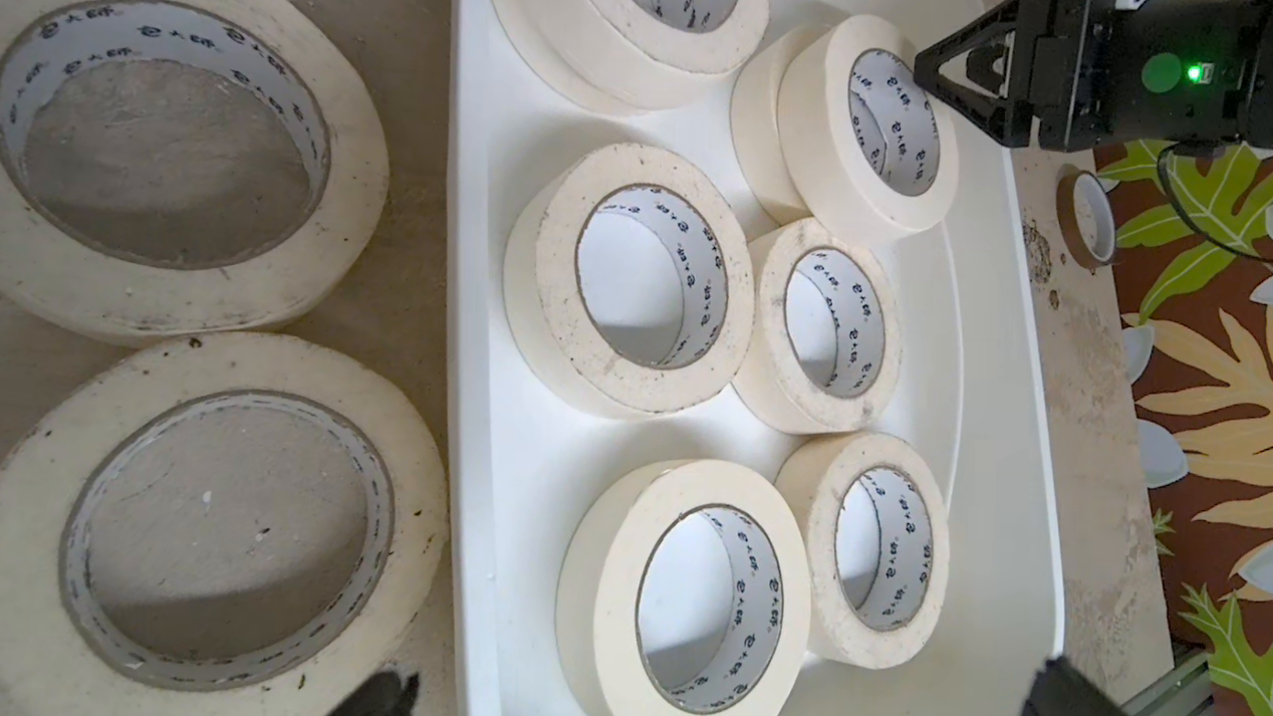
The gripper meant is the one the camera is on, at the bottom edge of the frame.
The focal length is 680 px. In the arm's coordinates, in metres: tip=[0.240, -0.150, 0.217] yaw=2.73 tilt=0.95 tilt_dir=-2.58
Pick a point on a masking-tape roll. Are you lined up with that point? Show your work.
Masking-tape roll: at (148, 704)
Where the gripper would land if lowered straight down: (467, 621)
Error right in the picture ≈ -0.064 m
Error up in the picture ≈ -0.020 m
Picture right, in the arm's axes = (cos(yaw), sin(yaw)) = (cos(2.73), sin(2.73)) = (-0.916, 0.400)
Picture up, in the arm's axes = (-sin(yaw), cos(yaw)) = (-0.400, -0.916)
Move = error right × picture right + error up × picture up = -0.064 × (-0.916, 0.400) + (-0.020) × (-0.400, -0.916) = (0.067, -0.007) m
New position = tip + move = (0.240, -0.150) + (0.067, -0.007) = (0.307, -0.157) m
Length of the move = √(0.067² + (-0.007)²) = 0.067 m
Lined up (within 0.02 m)? 0.067 ≥ 0.02, so no
